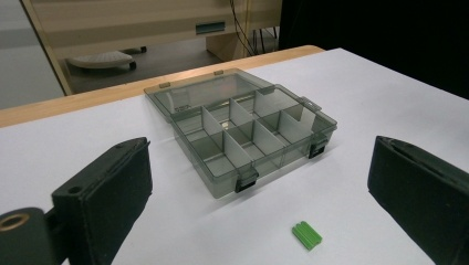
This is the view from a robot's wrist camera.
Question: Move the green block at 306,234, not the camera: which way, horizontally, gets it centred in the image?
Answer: Left.

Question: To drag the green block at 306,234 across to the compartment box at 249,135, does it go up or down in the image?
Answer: Up.

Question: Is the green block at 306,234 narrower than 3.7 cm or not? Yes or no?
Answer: Yes.

